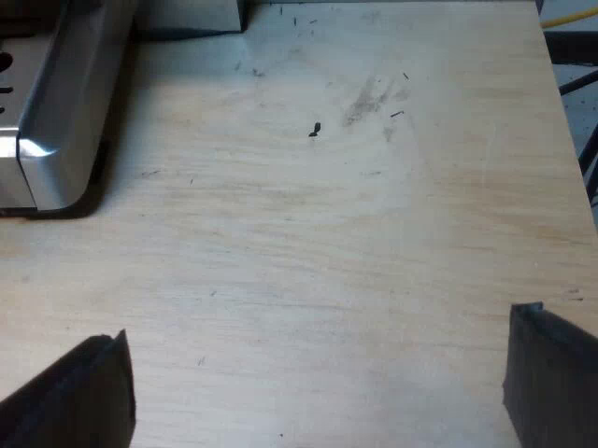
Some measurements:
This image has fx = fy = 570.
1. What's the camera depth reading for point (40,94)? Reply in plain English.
The estimated depth of point (40,94) from the camera is 32.1 cm.
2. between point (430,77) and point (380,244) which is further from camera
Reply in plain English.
Measured from the camera, the farther of point (430,77) and point (380,244) is point (430,77).
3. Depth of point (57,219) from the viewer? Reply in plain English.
Point (57,219) has a depth from the camera of 34.4 cm.
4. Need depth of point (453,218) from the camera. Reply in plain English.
From the look of it, point (453,218) is 33.3 cm from the camera.
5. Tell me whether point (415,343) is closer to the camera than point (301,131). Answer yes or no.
yes
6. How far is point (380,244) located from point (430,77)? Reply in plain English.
The distance from point (380,244) to point (430,77) is 14.1 cm.
